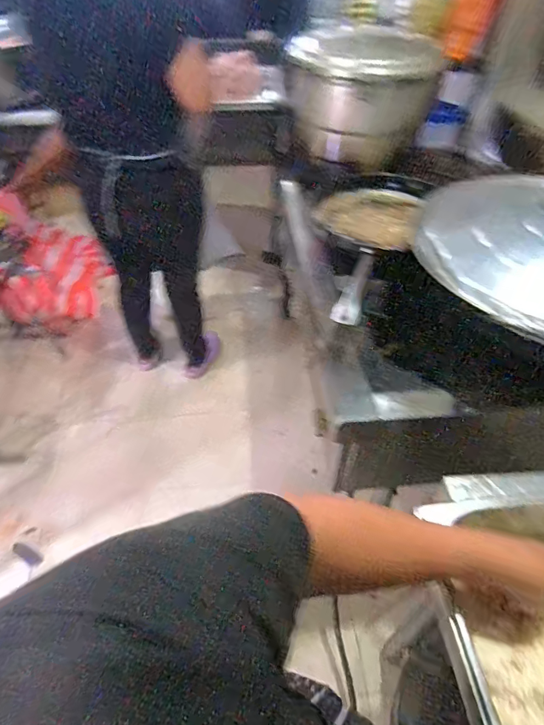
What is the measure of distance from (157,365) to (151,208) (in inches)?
25.37

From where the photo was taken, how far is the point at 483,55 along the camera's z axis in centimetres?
143.8

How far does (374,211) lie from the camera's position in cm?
109.7

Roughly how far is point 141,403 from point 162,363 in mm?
193

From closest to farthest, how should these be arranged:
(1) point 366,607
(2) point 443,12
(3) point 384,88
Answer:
(3) point 384,88
(1) point 366,607
(2) point 443,12

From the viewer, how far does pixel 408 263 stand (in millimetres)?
809

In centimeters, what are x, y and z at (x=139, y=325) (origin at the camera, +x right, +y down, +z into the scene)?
(-56.6, -15.8, 185.3)

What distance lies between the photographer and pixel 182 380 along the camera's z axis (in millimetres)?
1868

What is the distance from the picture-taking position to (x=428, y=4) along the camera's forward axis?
1.40 meters

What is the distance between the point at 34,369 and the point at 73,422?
0.30m

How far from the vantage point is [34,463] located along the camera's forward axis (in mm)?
1614

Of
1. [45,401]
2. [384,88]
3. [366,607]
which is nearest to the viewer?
[384,88]

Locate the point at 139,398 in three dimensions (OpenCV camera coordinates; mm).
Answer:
(-561, 154, 1837)

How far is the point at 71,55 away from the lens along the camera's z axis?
1.21 m

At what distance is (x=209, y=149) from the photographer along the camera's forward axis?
5.307 feet

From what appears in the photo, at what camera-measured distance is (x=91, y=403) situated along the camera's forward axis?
5.954 feet

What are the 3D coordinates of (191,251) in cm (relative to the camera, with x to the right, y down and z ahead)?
(-32.4, -44.4, 173.5)

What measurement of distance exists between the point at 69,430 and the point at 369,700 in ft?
4.47

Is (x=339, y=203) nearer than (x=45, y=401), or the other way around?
(x=339, y=203)

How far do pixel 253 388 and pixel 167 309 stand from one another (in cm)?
49.2

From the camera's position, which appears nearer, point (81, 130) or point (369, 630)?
point (369, 630)

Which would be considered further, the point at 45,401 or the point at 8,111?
the point at 45,401

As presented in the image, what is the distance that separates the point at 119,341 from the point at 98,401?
0.27 meters
